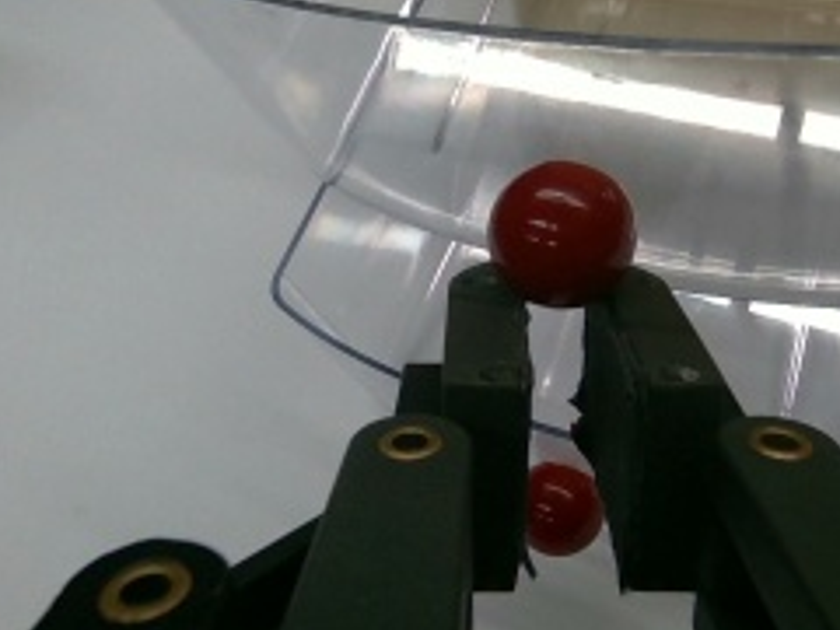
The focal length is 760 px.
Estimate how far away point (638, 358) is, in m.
0.082
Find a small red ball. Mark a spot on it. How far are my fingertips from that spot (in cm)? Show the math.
Where the fingertips would meet: at (548, 334), depth ≈ 11.2 cm
Small red ball: at (565, 509), depth ≈ 12.2 cm
Forward = object depth - fingertip depth = 12.2 - 11.2 = 1.0 cm
Right of the fingertips ≈ 0.4 cm
Down from the fingertips ≈ 2.9 cm
Distance = sqrt(forward^2 + right^2 + down^2) = sqrt(1.0^2 + 0.4^2 + 2.9^2) = 3.1 cm
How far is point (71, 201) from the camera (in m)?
0.264
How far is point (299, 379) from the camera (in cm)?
20.6
